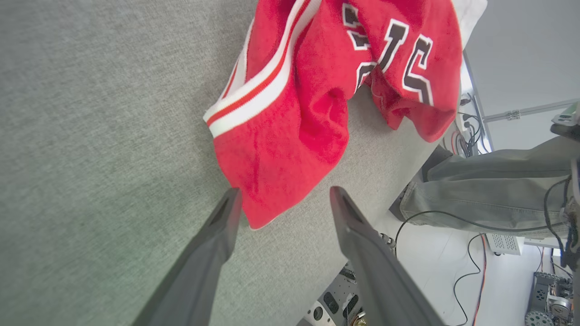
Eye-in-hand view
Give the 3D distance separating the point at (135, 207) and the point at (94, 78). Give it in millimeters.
70mm

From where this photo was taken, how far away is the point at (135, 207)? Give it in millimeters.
117mm

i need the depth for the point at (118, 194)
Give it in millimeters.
112mm

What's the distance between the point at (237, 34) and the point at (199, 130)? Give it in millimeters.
74mm

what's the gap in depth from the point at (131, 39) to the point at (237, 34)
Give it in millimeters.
34mm

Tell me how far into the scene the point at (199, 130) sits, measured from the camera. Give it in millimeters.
136mm

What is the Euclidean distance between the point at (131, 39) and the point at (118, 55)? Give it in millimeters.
12mm

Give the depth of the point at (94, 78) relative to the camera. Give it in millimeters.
108mm

